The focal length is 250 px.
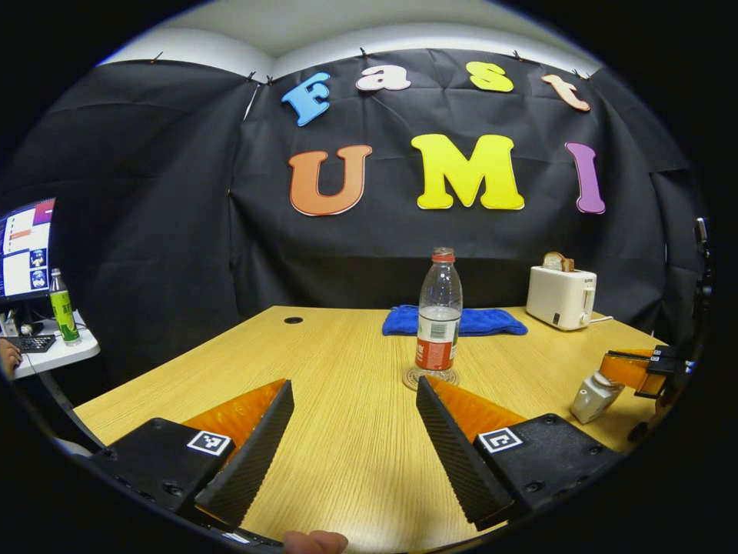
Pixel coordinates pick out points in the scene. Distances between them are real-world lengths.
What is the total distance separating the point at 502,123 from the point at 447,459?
0.99 metres

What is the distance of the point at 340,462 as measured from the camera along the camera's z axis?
171 mm

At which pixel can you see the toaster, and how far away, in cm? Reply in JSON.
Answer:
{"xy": [560, 295], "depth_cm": 45.6}

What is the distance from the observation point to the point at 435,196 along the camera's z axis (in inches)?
27.19

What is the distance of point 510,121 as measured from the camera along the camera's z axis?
59.8 centimetres

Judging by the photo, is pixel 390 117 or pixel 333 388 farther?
pixel 390 117

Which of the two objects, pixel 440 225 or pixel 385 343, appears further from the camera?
pixel 440 225

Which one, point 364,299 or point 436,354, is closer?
point 436,354

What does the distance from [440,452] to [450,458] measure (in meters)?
0.01

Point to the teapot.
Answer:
[592, 396]

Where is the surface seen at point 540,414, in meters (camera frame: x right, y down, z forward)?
(0.217, 0.190, 0.202)

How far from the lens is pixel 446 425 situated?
0.09 meters

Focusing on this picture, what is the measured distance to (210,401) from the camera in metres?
0.25

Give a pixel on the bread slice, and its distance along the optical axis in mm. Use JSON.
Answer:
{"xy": [558, 262], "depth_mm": 516}

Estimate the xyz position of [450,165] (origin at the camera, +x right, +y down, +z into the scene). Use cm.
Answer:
(25.6, -39.4, 66.7)

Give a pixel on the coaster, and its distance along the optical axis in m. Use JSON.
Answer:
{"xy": [411, 378], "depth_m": 0.334}

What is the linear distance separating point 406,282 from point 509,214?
0.41 meters

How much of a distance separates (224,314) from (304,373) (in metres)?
0.65

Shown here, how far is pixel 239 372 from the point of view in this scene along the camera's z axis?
1.114 ft

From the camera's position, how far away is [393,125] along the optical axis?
706 millimetres

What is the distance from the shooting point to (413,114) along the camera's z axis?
68.2 centimetres
